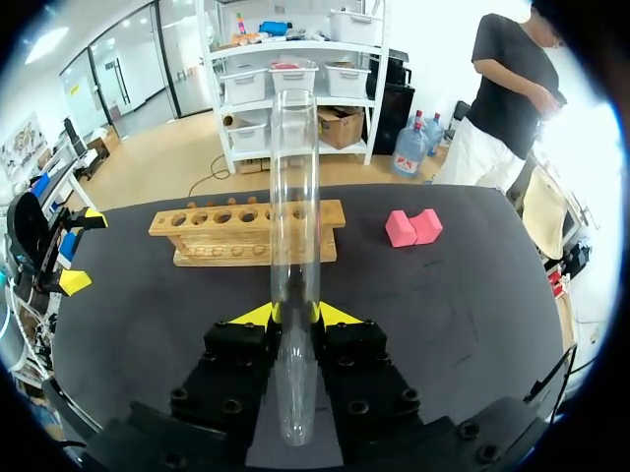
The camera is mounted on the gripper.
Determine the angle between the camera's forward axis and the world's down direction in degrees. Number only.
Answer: 35
